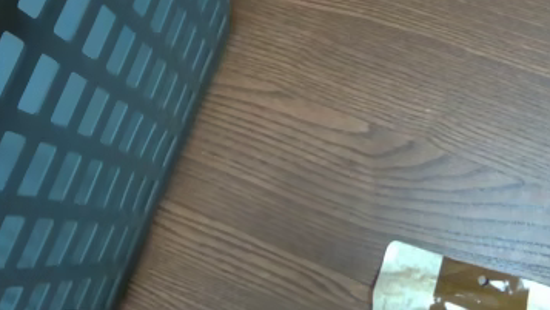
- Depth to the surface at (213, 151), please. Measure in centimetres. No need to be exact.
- Its depth is about 44 cm.
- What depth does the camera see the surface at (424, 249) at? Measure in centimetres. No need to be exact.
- 38 cm, roughly.
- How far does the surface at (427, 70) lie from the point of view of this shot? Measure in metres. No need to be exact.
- It's 0.41 m away.
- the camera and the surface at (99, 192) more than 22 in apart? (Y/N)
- N
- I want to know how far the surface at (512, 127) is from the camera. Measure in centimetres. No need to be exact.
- Its depth is about 39 cm.
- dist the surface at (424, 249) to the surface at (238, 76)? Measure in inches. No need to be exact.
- It's about 9 in.
